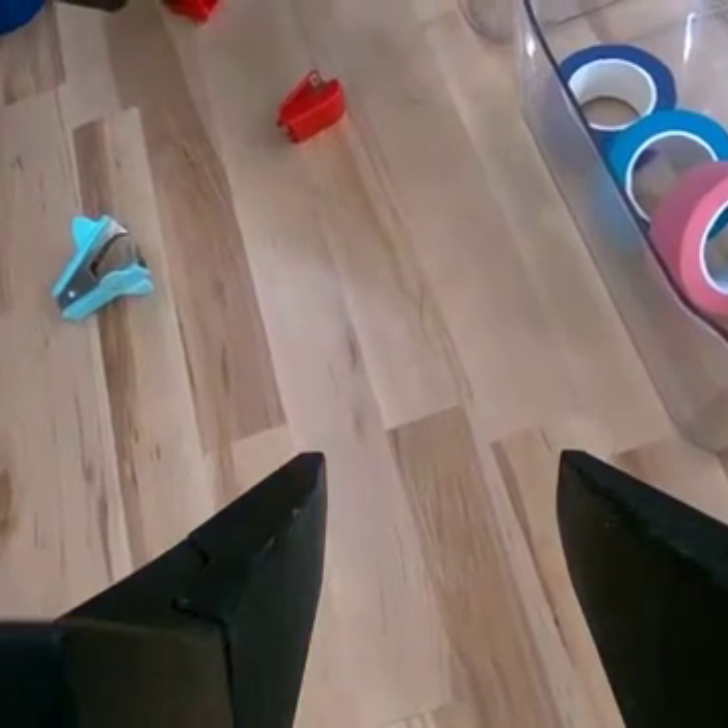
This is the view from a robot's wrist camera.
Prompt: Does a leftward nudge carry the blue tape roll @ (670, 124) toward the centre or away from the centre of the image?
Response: Toward the centre.

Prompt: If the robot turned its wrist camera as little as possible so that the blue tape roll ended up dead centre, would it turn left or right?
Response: Right.

